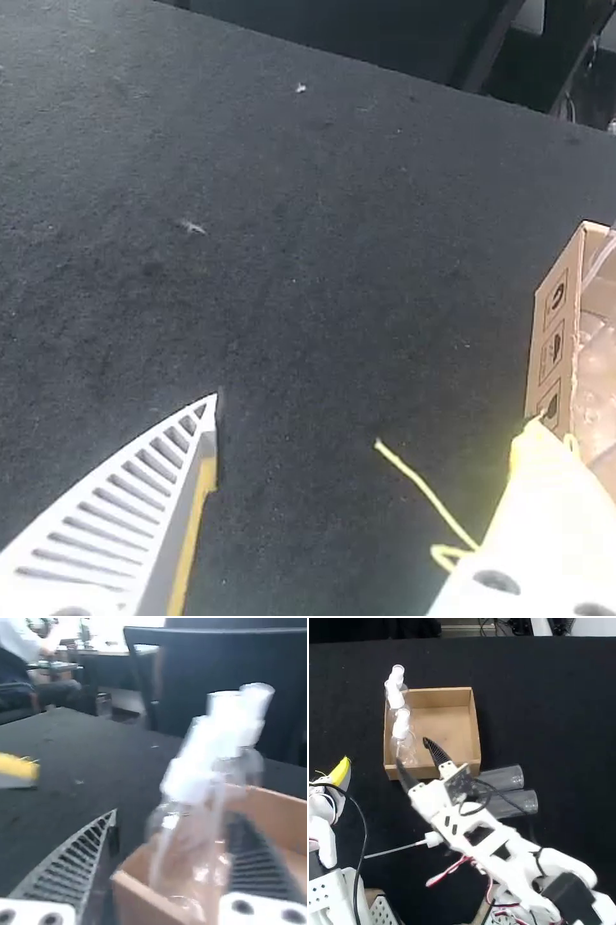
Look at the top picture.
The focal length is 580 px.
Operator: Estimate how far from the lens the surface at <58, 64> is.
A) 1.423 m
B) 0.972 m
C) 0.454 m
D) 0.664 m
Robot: C) 0.454 m
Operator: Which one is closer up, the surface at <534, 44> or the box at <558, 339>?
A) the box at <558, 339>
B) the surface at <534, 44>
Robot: A) the box at <558, 339>
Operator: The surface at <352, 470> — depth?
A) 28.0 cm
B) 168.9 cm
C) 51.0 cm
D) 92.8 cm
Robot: A) 28.0 cm
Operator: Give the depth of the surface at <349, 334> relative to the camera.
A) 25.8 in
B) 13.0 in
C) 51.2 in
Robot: B) 13.0 in
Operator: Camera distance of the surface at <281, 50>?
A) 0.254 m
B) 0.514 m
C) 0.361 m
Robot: B) 0.514 m
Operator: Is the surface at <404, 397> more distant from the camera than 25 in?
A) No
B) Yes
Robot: A) No
